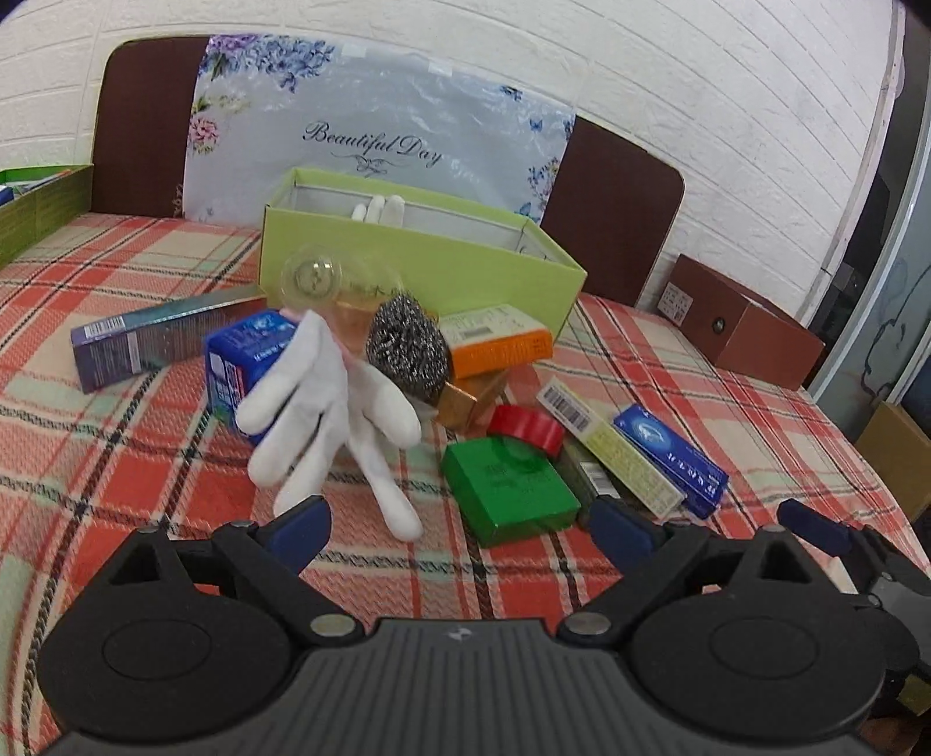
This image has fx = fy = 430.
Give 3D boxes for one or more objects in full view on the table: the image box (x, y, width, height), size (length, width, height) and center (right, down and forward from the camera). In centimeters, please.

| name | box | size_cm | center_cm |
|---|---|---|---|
| green box | [441, 437, 138, 110] | [6.0, 5.8, 1.9] | [2.2, 6.2, 23.0] |

